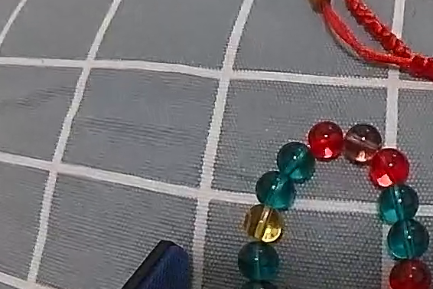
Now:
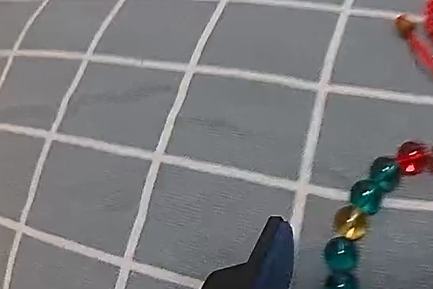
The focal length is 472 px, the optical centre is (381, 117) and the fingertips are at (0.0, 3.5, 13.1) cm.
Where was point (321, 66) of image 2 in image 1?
[225, 50]
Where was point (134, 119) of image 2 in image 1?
[34, 126]
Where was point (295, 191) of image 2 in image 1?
[196, 198]
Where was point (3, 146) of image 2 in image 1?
out of view
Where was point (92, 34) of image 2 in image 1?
out of view
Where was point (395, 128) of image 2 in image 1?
[308, 117]
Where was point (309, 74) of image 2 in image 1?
[212, 61]
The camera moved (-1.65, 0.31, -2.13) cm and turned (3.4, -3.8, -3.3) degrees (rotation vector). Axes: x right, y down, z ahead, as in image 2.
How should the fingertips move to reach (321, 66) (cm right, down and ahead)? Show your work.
Match in image 1: (225, 50)
Lens distortion: too large to triangulate
Estimated depth ≈ 16.2 cm
Right of the camera = (x − centre x) × depth ÷ focal length = (321 − 381) × 16.2 ÷ 472 = -2.1 cm
Down from the camera = (y − centre y) × depth ÷ focal length = (66 − 117) × 16.2 ÷ 472 = -1.8 cm
Offset = (right, down, depth) − fingertips = (-2.1, -1.8, 16.2) − (0.0, 3.5, 13.1) = (-2.1, -5.3, 3.1) cm
Between the fingers? no
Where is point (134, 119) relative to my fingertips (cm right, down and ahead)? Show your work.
Match in image 1: (34, 126)
Lens distortion: too large to triangulate
Estimated depth ≈ 14.8 cm
Right of the camera ≈ -8.6 cm
Down from the camera ≈ 0.1 cm
Offset = (right, down, depth) − fingertips = (-8.6, 0.1, 14.8) − (0.0, 3.5, 13.1) = (-8.6, -3.4, 1.7) cm
Between the fingers? no
